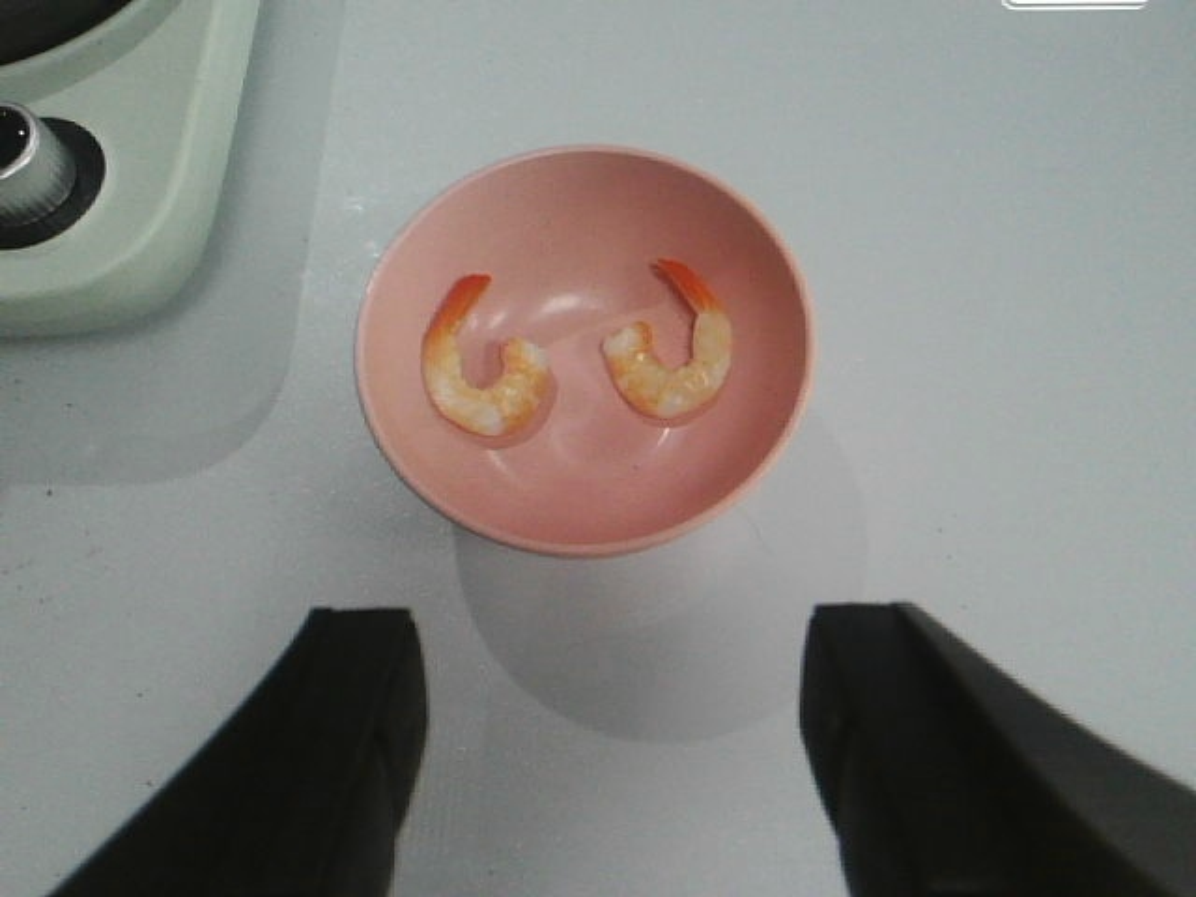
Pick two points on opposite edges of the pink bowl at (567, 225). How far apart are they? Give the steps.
True size: about 13.4 cm
Edge pixels: (356, 339), (810, 363)
Apparent size = sqrt((810 - 356)^2 + (363 - 339)^2) = 455 px
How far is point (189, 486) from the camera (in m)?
0.32
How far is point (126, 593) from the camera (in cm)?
30.7
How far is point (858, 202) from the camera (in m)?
0.36
